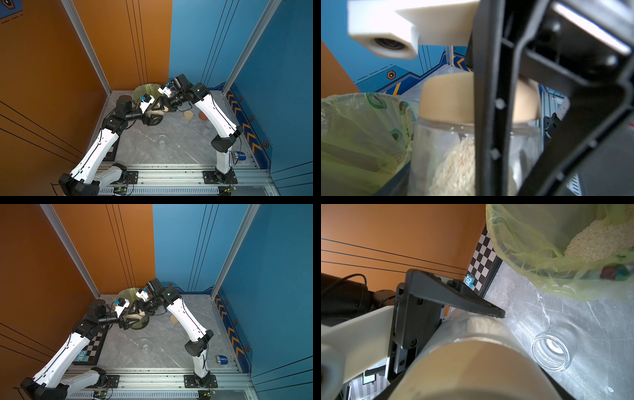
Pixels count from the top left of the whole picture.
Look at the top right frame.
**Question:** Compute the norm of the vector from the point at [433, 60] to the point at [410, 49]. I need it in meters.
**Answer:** Estimated: 0.767 meters.

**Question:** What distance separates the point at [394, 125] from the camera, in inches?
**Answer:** 10.8 inches, roughly.

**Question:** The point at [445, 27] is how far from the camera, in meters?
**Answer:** I'd say 0.075 meters.

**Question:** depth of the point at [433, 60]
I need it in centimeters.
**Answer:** The camera is 77.6 centimeters from the point at [433, 60].

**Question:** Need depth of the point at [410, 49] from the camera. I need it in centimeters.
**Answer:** I'd estimate 7.8 centimeters.

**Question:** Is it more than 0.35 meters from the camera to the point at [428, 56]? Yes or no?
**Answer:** yes

